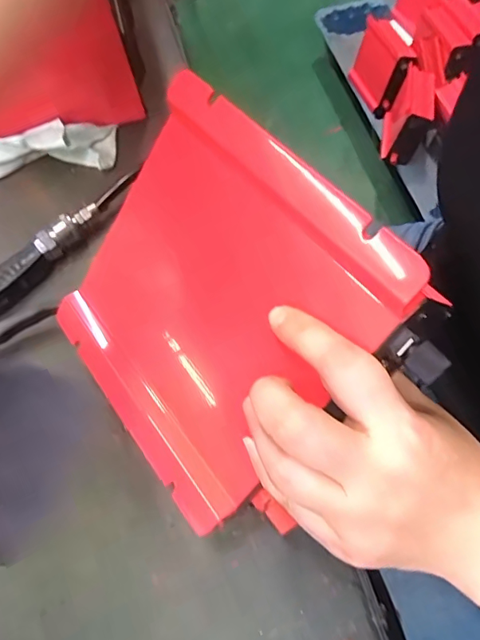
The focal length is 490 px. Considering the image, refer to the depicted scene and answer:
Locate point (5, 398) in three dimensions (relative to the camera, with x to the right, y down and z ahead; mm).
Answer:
(-95, 32, 200)

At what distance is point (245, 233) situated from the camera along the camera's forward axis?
0.248m

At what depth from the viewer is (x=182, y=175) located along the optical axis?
26.4 centimetres

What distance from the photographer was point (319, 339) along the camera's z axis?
19.7cm

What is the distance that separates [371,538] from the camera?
0.193 m

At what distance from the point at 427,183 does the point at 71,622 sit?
110.2 centimetres

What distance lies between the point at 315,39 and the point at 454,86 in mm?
624

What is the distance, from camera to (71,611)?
10.41 inches

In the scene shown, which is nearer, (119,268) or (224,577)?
(224,577)

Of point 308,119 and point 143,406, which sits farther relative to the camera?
point 308,119

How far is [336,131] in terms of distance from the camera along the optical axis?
1.380m

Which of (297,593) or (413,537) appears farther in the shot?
(297,593)

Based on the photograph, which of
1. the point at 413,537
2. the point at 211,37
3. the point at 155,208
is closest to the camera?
the point at 413,537

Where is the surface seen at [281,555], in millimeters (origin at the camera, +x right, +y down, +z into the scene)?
(24, 131, 270)

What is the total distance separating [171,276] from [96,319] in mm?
59

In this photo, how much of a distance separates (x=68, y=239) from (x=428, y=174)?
38.05 inches

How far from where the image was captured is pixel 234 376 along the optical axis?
0.247m

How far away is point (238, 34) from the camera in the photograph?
1784mm

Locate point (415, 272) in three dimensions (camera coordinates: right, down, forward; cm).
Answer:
(6.5, -1.8, 17.9)

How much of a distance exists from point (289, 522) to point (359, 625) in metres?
0.072

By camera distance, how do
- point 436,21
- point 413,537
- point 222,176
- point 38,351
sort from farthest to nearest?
point 436,21 > point 38,351 > point 222,176 > point 413,537

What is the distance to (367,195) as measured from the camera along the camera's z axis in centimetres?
132.1
